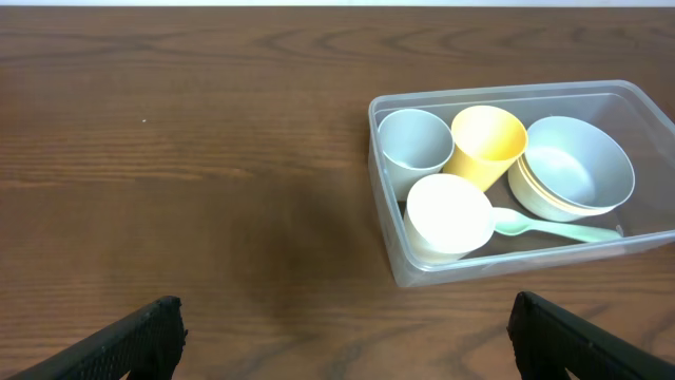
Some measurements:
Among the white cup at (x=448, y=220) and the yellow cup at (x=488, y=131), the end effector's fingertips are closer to the white cup.
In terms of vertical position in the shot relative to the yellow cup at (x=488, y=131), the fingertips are further down.
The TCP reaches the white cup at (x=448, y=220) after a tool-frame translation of 9.3 cm to the right, 7.9 cm down and 18.1 cm forward.
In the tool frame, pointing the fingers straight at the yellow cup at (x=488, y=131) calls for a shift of 16.2 cm to the right and 3.4 cm down.
